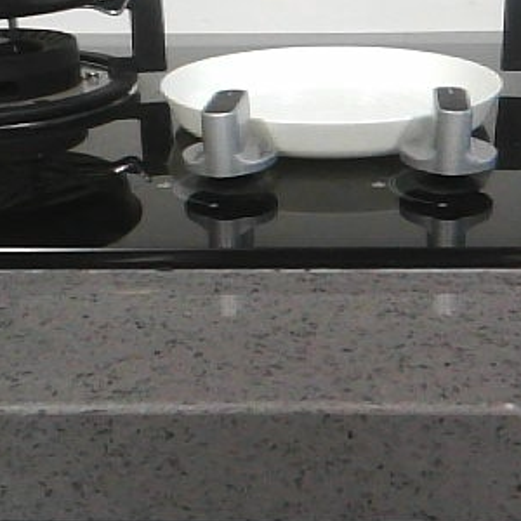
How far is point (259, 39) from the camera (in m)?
0.789
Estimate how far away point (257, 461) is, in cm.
23.9
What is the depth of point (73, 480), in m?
0.242
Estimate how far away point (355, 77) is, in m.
0.546
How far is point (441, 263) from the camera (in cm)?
31.1
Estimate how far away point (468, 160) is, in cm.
34.9
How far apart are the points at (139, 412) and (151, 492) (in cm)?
2.6
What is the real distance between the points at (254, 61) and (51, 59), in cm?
12.2
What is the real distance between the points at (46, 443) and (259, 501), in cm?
6.2
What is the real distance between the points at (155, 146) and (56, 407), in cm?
34.4
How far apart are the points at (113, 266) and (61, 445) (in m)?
0.091
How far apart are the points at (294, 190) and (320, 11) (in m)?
0.428
